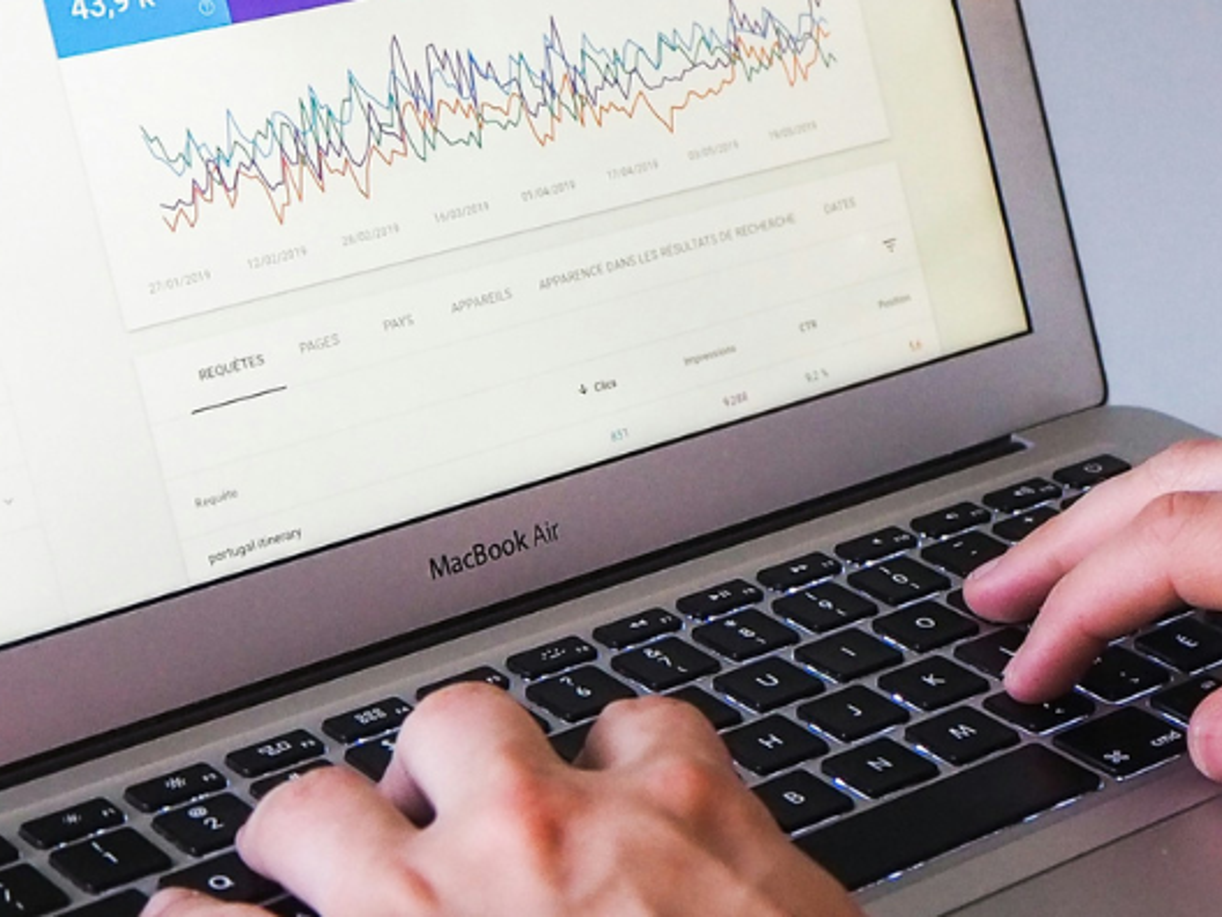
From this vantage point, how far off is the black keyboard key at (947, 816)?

About 63.8 cm from the camera.

